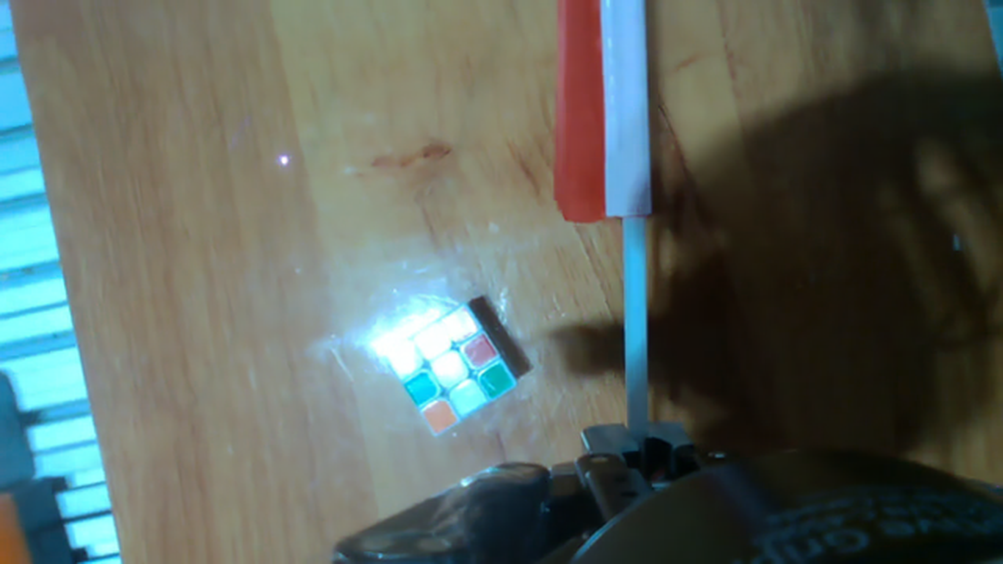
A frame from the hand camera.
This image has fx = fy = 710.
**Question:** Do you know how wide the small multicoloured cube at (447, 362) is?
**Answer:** Looks like 0.054 meters.

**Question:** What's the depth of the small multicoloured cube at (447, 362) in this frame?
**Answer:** Estimated at 0.391 meters.

